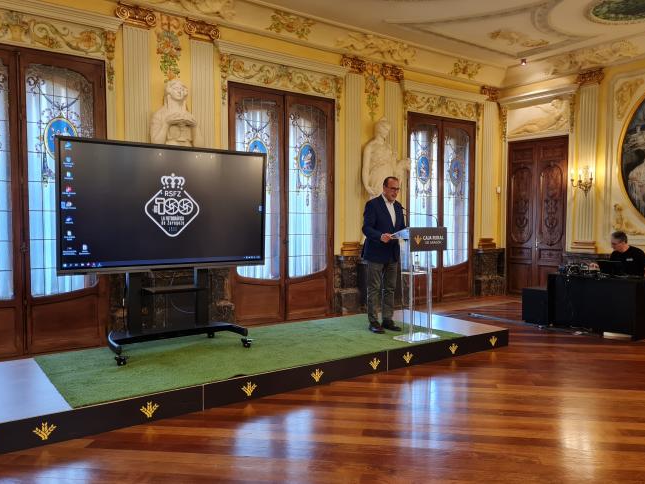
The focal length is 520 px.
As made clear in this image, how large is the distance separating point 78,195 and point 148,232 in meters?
0.59

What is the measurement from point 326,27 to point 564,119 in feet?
12.7

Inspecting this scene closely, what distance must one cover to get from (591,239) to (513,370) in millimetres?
3996

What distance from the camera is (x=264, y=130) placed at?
6269 mm

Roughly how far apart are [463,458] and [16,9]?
5.15 meters

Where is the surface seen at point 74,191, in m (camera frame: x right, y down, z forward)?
(-1.89, -0.39, 4.07)

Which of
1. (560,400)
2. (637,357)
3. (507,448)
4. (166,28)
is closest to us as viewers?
(507,448)

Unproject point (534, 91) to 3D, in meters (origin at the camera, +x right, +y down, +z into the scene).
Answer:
(3.31, -2.35, 8.06)

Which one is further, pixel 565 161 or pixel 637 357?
pixel 565 161

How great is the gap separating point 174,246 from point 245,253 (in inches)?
26.1

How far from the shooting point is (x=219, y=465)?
8.62 feet

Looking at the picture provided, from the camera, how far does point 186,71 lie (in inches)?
225

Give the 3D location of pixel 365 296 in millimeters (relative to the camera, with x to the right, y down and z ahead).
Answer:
(567, 716, 6872)

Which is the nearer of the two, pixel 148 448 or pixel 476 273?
pixel 148 448

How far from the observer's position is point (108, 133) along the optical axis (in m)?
5.27

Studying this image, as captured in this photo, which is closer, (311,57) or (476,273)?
(311,57)

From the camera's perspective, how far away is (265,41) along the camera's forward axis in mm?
6170

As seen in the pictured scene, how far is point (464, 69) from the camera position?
8001mm

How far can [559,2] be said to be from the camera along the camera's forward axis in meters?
5.78

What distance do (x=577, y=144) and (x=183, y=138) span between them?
5.58 meters

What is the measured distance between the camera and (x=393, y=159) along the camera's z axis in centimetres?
721

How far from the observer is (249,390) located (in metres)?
3.64

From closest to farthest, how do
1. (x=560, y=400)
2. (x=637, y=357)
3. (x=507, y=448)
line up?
(x=507, y=448) → (x=560, y=400) → (x=637, y=357)
